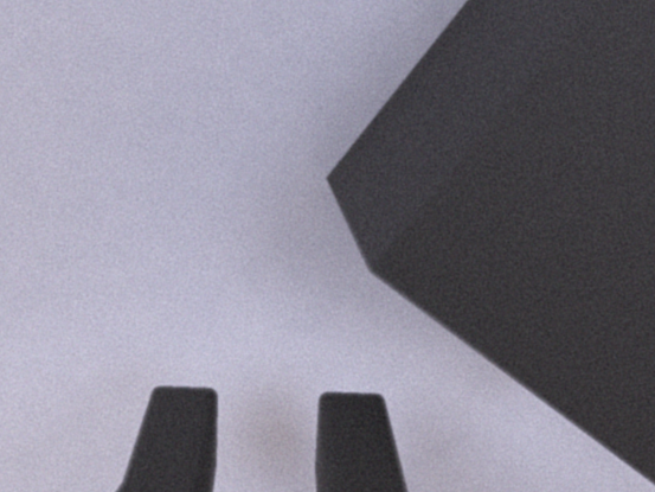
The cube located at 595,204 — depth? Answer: 10.1 centimeters.
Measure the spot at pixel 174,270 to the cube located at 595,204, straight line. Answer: 7.2 centimeters.
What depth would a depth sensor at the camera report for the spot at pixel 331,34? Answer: 14.1 centimeters.
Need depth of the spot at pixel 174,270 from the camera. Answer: 14.9 centimeters.
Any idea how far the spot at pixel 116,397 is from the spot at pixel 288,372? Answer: 2.9 centimeters.
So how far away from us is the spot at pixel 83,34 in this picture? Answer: 13.8 centimeters.
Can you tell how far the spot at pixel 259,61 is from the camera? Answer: 14.1 centimeters.
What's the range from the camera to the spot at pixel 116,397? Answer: 15.4 centimeters.
